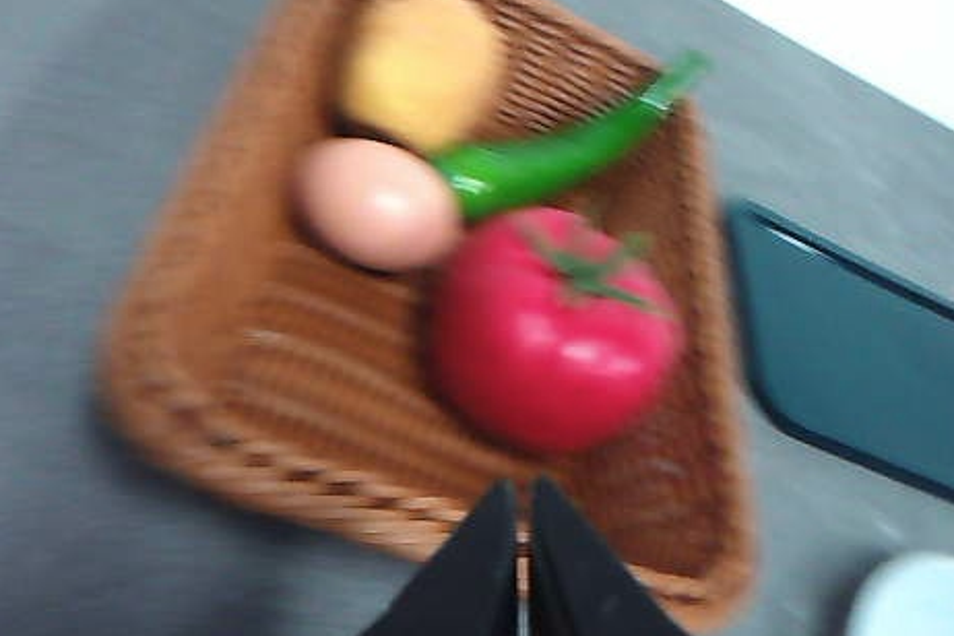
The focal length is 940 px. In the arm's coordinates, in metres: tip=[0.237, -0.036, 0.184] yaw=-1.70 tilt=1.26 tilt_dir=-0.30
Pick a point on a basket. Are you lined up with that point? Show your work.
Basket: at (219, 345)
Going straight down, the gripper lands: below the picture
Gap right in the picture ≈ -0.034 m
Gap up in the picture ≈ 0.132 m
Picture right, in the arm's axes = (cos(yaw), sin(yaw)) = (cos(-1.70), sin(-1.70)) = (-0.129, -0.992)
Picture up, in the arm's axes = (-sin(yaw), cos(yaw)) = (0.992, -0.129)
Move = gap right × picture right + gap up × picture up = -0.034 × (-0.129, -0.992) + 0.132 × (0.992, -0.129) = (0.135, 0.017) m
New position = tip + move = (0.237, -0.036) + (0.135, 0.017) = (0.372, -0.019) m
Length of the move = √(0.135² + 0.017²) = 0.136 m
Lined up (within 0.02 m)? 0.136 ≥ 0.02, so no
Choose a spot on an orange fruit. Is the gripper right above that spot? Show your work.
Orange fruit: at (424, 65)
Going straight down, the gripper lands: below the picture
Gap right in the picture ≈ -0.001 m
Gap up in the picture ≈ 0.251 m
Picture right, in the arm's axes = (cos(yaw), sin(yaw)) = (cos(-1.70), sin(-1.70)) = (-0.129, -0.992)
Picture up, in the arm's axes = (-sin(yaw), cos(yaw)) = (0.992, -0.129)
Move = gap right × picture right + gap up × picture up = -0.001 × (-0.129, -0.992) + 0.251 × (0.992, -0.129) = (0.249, -0.031) m
New position = tip + move = (0.237, -0.036) + (0.249, -0.031) = (0.486, -0.067) m
Length of the move = √(0.249² + (-0.031)²) = 0.251 m
Lined up (within 0.02 m)? 0.251 ≥ 0.02, so no
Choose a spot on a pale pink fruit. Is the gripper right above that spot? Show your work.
Pale pink fruit: at (376, 199)
Going straight down, the gripper lands: below the picture
Gap right in the picture ≈ -0.004 m
Gap up in the picture ≈ 0.190 m
Picture right, in the arm's axes = (cos(yaw), sin(yaw)) = (cos(-1.70), sin(-1.70)) = (-0.129, -0.992)
Picture up, in the arm's axes = (-sin(yaw), cos(yaw)) = (0.992, -0.129)
Move = gap right × picture right + gap up × picture up = -0.004 × (-0.129, -0.992) + 0.190 × (0.992, -0.129) = (0.189, -0.021) m
New position = tip + move = (0.237, -0.036) + (0.189, -0.021) = (0.426, -0.057) m
Length of the move = √(0.189² + (-0.021)²) = 0.190 m
Lined up (within 0.02 m)? 0.190 ≥ 0.02, so no
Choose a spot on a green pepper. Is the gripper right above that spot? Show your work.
Green pepper: at (560, 151)
Going straight down, the gripper lands: below the picture
Gap right in the picture ≈ 0.072 m
Gap up in the picture ≈ 0.276 m
Picture right, in the arm's axes = (cos(yaw), sin(yaw)) = (cos(-1.70), sin(-1.70)) = (-0.129, -0.992)
Picture up, in the arm's axes = (-sin(yaw), cos(yaw)) = (0.992, -0.129)
Move = gap right × picture right + gap up × picture up = 0.072 × (-0.129, -0.992) + 0.276 × (0.992, -0.129) = (0.265, -0.107) m
New position = tip + move = (0.237, -0.036) + (0.265, -0.107) = (0.502, -0.143) m
Length of the move = √(0.265² + (-0.107)²) = 0.286 m
Lined up (within 0.02 m)? 0.286 ≥ 0.02, so no
